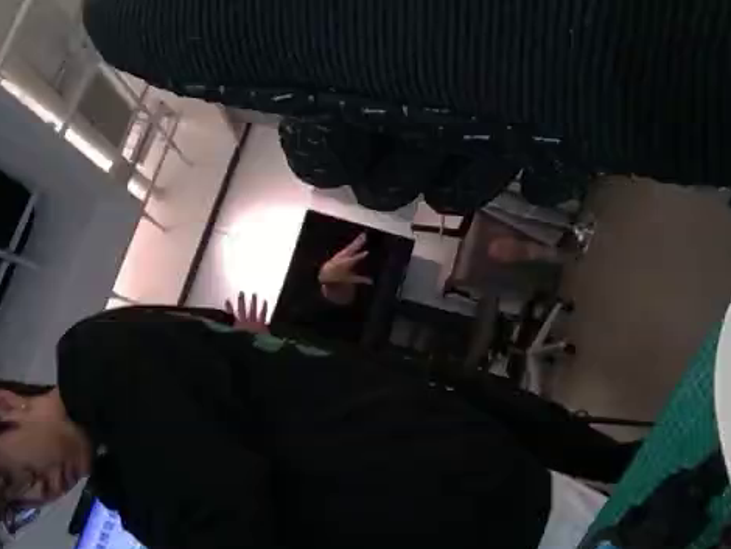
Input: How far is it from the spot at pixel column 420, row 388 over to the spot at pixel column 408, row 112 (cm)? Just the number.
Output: 70.2
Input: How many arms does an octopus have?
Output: An octopus has eight arms.
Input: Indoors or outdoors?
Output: Indoors
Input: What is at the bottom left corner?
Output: It is a person's head, seen sideways with the face partly in view.
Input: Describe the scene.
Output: The view is tilted on its side and shows a room with pale walls and a brownish floor. Someone in a dark long-sleeved top fills much of the lower part, and a dark ribbed shape covers the top. Furniture and a dark panel with a hand in front of it or shown on it can be seen between them.
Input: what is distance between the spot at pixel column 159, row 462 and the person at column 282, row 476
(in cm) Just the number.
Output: 12.8
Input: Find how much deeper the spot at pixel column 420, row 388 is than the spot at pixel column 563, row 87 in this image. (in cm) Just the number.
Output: 69.2
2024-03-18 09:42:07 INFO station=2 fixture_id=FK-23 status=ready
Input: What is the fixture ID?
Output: The fixture ID is FK-23.
